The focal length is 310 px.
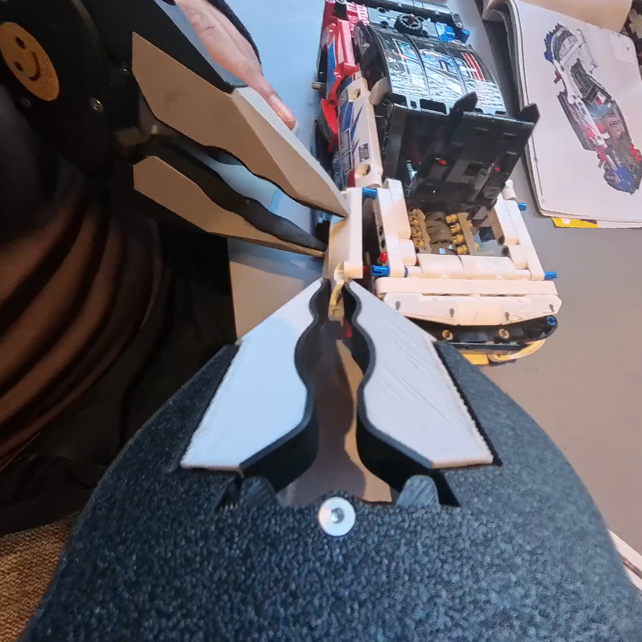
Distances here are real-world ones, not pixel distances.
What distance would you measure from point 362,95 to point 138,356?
0.813 ft

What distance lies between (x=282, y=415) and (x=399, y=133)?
164 mm

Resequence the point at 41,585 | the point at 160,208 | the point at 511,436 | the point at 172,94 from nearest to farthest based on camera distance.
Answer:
the point at 511,436 < the point at 172,94 < the point at 160,208 < the point at 41,585

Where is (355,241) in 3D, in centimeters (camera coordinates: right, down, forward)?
(1.6, -3.6, 13.8)

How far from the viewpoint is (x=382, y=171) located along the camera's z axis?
0.174 m

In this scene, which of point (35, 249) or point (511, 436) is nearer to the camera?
point (511, 436)

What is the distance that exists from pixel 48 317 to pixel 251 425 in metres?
0.187

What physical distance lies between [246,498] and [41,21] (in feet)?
0.604

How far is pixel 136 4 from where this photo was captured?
112mm

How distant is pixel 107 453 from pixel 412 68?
0.319 m

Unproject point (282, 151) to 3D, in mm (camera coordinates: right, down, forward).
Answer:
(-15, -71, 130)

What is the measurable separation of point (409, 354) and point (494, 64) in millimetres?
394

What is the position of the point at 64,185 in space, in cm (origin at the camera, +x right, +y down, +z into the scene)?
(-15.1, -8.1, 19.6)

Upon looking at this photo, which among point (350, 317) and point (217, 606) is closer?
point (217, 606)

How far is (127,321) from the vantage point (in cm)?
25.1

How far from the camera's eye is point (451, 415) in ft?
0.238

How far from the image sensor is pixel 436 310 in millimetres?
148

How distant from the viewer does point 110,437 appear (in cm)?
23.4

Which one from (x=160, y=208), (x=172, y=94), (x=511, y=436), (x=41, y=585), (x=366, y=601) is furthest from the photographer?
(x=41, y=585)

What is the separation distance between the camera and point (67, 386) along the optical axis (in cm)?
22.7

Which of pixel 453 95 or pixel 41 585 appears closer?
pixel 453 95

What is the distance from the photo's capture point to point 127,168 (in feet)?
0.521

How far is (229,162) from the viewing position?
0.644 feet
